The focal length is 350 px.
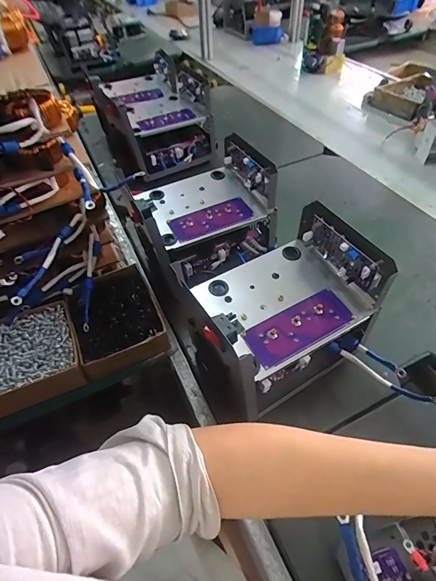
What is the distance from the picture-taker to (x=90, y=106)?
1.417 meters

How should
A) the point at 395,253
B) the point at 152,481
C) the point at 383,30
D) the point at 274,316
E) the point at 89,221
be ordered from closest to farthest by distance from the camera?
the point at 152,481
the point at 274,316
the point at 89,221
the point at 395,253
the point at 383,30

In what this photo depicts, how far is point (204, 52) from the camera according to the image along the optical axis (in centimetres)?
153.4

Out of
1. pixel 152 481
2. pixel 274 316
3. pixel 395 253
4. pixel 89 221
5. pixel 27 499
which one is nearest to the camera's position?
pixel 27 499

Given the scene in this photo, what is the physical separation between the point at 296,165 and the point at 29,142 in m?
0.620

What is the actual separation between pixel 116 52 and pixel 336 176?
4.500ft

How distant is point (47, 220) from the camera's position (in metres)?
0.533

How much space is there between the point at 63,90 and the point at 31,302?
4.329ft

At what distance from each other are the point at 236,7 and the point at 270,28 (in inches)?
11.40

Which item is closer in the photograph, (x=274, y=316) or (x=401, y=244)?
(x=274, y=316)

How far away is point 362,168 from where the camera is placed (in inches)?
35.11

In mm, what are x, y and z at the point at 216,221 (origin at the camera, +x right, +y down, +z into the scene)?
(-2, -113, 569)

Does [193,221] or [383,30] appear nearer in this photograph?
[193,221]

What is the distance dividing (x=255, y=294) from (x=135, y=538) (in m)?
0.286

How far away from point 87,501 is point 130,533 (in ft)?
0.124

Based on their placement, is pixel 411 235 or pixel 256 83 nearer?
pixel 411 235

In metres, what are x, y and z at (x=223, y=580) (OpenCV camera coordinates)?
(0.007, 0.387, 0.465)

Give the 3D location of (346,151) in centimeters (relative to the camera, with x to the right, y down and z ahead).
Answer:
(35.5, -38.4, 96.5)

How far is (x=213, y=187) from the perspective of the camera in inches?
24.43

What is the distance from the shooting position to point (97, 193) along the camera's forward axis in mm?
550

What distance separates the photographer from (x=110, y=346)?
54.0 cm

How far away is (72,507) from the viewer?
0.233 meters

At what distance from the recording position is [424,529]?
0.373 metres
